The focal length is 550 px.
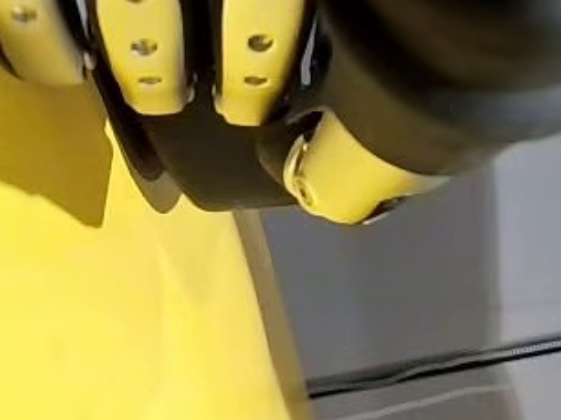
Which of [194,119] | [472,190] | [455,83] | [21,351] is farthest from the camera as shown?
[472,190]

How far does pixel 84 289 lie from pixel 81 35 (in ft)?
0.18

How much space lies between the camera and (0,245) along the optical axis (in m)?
0.09

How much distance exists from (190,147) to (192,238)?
0.07 metres

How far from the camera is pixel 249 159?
0.490ft

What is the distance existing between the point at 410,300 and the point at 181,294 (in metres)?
0.69

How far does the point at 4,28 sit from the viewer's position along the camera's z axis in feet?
0.32

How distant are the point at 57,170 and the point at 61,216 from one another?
0.063ft

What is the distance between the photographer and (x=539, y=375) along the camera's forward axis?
2.848ft

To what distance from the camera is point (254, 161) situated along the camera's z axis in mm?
148

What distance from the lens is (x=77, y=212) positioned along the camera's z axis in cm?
13.5

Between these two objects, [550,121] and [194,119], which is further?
[194,119]

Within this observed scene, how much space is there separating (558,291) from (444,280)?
6.62 inches

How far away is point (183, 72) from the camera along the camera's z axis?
10.5 centimetres

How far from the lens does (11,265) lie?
9.4 cm

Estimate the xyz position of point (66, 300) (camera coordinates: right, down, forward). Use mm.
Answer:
(-43, 18, 109)

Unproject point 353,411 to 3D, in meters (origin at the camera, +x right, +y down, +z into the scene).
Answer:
(0.110, 0.301, 0.857)

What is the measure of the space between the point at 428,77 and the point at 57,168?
10.4 cm

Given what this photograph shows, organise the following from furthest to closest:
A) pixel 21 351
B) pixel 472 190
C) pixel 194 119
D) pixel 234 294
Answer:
pixel 472 190, pixel 234 294, pixel 194 119, pixel 21 351

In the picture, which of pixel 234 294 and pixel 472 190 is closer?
pixel 234 294

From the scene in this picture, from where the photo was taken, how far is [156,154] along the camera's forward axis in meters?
0.15

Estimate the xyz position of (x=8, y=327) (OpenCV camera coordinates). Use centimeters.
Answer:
(-4.4, 1.9, 8.6)
